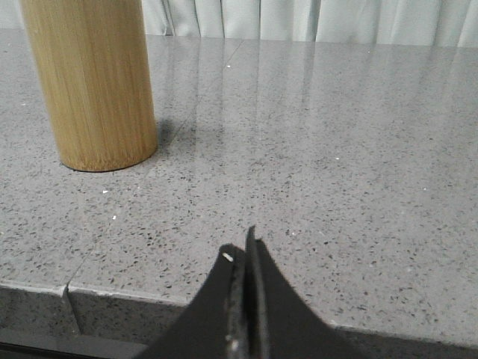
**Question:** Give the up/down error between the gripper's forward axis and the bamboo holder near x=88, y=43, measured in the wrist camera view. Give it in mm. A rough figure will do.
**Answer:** 64 mm up

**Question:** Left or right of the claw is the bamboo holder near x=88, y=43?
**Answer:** left

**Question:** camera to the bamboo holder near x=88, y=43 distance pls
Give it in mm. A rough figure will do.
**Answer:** 241 mm

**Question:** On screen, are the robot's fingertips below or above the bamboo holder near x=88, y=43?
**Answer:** below

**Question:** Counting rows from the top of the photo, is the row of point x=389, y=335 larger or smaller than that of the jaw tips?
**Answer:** larger

